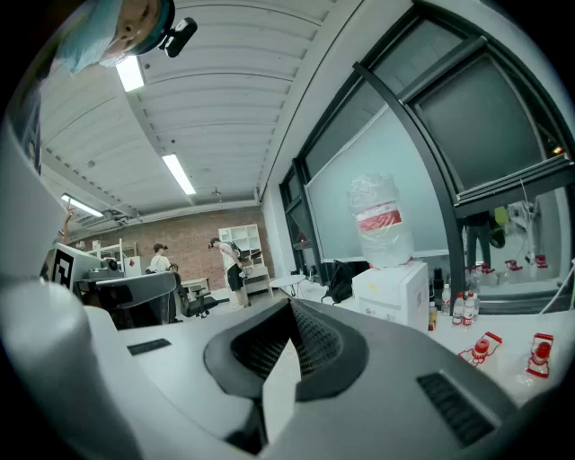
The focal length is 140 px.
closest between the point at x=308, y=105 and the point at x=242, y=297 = point at x=308, y=105
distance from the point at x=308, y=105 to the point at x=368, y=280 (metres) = 2.00
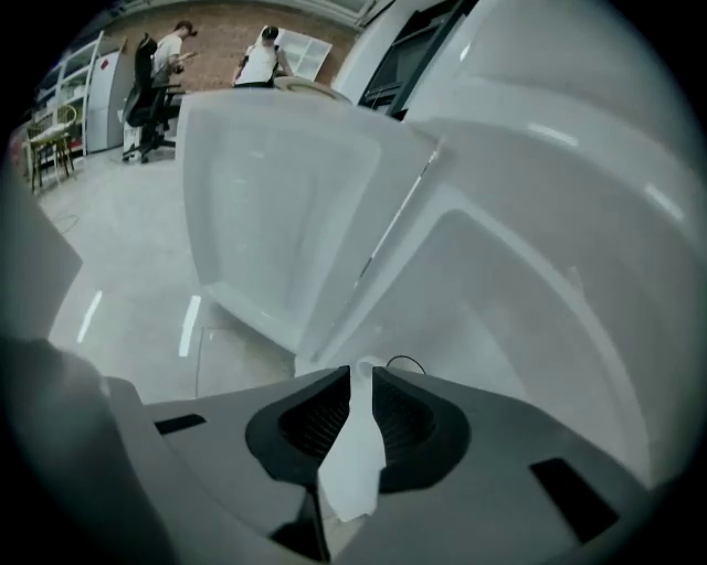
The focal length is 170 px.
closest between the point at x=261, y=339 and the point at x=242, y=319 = point at x=242, y=319
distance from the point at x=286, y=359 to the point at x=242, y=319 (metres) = 0.13
